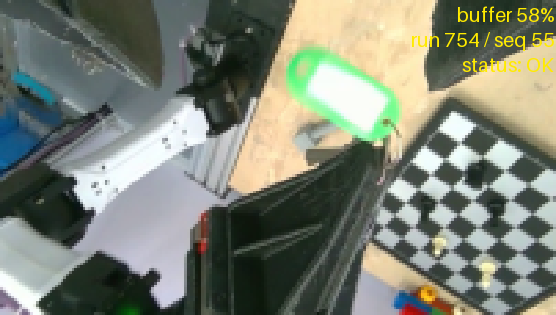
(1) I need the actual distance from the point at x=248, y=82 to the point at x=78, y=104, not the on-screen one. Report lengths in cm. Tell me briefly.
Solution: Around 46.4 cm.
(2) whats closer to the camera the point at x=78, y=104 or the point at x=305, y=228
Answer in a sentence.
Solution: That would be the point at x=305, y=228.
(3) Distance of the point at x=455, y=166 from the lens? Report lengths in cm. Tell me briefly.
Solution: 64.5 cm.
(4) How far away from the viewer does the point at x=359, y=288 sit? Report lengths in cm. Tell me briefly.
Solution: Somewhere near 87.9 cm.
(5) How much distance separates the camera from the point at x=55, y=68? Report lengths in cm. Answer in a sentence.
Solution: That's 93.6 cm.
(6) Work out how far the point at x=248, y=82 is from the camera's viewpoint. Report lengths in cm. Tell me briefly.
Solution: 71.9 cm or so.
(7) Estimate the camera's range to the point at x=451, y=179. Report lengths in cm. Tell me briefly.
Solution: 66.0 cm or so.
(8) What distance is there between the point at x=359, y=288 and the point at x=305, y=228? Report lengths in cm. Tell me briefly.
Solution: Around 74.6 cm.
